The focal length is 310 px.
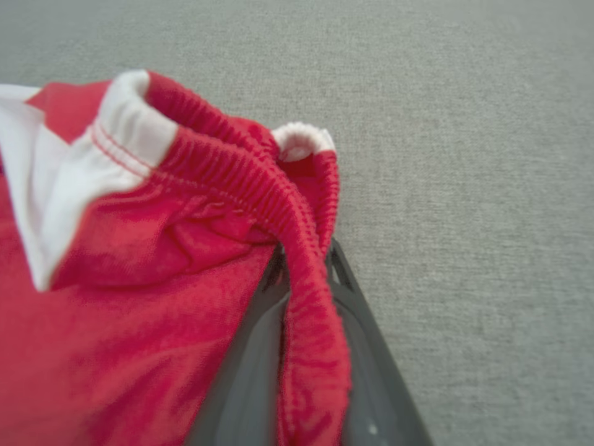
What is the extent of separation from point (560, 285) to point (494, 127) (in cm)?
7.7

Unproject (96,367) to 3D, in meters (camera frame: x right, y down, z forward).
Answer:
(-0.060, 0.043, 0.088)

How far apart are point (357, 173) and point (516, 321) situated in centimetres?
7.5

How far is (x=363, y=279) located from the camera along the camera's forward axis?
0.103 meters

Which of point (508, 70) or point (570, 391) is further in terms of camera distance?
point (508, 70)

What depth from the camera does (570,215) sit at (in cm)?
11.7

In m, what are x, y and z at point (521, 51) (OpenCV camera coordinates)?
(0.135, -0.104, 0.179)

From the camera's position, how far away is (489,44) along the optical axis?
0.595ft

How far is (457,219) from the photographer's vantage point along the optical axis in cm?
11.5

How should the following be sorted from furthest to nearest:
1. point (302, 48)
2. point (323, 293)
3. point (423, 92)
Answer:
1. point (302, 48)
2. point (423, 92)
3. point (323, 293)

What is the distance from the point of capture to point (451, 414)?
0.085 m

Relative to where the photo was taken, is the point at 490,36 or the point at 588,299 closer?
the point at 588,299

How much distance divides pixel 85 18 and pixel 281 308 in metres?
0.253

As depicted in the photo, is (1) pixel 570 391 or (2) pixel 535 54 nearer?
(1) pixel 570 391

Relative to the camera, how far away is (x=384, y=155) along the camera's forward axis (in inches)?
5.17

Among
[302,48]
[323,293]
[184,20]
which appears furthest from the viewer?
[184,20]

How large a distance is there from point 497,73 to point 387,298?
14.8 cm

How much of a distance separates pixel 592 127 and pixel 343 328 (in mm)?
168

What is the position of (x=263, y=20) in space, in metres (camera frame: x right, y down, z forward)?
(-0.022, -0.133, 0.197)

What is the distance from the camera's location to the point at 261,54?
172 mm

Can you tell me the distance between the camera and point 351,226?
0.113 metres

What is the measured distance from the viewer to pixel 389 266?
10.6cm

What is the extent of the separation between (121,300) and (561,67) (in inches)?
9.90
